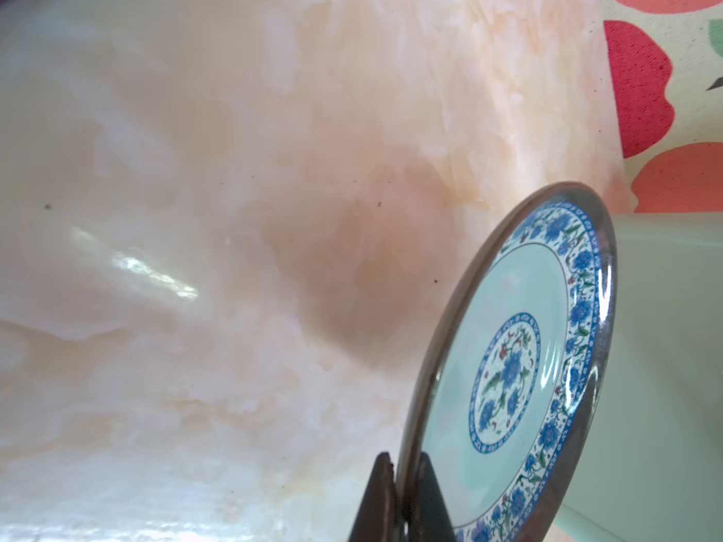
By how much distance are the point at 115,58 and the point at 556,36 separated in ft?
0.950

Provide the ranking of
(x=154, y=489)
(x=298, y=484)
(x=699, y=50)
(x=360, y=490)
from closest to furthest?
1. (x=154, y=489)
2. (x=298, y=484)
3. (x=360, y=490)
4. (x=699, y=50)

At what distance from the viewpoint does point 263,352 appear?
140 millimetres

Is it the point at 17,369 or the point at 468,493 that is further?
the point at 468,493

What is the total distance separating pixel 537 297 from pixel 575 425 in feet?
0.270

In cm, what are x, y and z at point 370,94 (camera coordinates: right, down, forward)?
(0.5, -7.4, 15.4)

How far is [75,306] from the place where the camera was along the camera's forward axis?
0.104 metres

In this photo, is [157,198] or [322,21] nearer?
[157,198]

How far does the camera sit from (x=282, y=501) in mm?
156

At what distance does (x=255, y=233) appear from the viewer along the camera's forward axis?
0.432 feet

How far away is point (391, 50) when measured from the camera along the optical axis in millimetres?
157

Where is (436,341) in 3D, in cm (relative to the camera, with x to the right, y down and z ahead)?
(2.0, 1.7, 8.7)

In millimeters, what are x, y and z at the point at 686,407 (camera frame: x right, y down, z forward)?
(273, 107, 259)

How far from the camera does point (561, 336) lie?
0.512 ft

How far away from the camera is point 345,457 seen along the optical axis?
0.176 metres

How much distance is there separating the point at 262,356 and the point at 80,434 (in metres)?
0.054

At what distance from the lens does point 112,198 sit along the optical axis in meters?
0.106

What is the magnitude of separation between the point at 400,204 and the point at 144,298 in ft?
0.370

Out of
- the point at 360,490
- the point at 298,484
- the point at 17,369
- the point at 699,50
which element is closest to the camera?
the point at 17,369

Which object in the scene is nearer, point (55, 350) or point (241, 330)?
point (55, 350)

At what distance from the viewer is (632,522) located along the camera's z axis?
0.272 metres

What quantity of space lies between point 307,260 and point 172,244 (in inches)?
1.90

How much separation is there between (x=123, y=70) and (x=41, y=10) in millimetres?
17
